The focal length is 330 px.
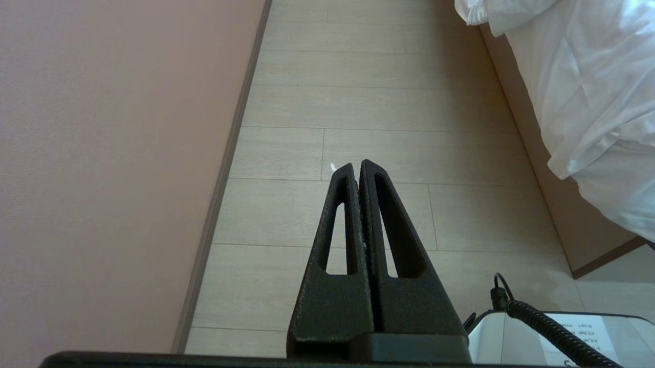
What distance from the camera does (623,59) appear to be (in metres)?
0.430

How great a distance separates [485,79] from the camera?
1.144 metres

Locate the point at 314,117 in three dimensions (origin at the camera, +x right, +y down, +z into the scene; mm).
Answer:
(-47, -222, 1048)

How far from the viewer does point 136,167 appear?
1.745 feet

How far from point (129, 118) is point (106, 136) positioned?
0.203 ft

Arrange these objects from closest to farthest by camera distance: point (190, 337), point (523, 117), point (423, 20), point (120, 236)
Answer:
point (120, 236)
point (190, 337)
point (523, 117)
point (423, 20)

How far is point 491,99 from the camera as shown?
3.579ft

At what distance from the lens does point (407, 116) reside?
3.458 ft

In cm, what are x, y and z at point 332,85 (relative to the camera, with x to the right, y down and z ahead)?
(1.2, -35.2, 113.3)

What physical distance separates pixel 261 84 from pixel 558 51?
0.851 meters

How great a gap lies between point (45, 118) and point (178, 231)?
1.150 feet

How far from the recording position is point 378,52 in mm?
1232

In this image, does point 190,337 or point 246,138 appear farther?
point 246,138

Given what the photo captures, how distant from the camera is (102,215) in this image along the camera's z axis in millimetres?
458

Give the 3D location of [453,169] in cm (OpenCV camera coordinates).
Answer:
(34.8, -5.3, 93.9)

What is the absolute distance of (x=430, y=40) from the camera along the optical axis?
49.95 inches

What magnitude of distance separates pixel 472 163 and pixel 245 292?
2.288ft

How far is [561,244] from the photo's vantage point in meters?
0.810

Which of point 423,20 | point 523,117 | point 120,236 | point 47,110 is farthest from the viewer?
point 423,20

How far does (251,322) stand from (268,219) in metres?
0.253

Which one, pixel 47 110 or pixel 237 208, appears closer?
pixel 47 110

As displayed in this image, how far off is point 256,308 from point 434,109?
31.13 inches

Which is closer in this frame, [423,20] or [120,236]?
[120,236]
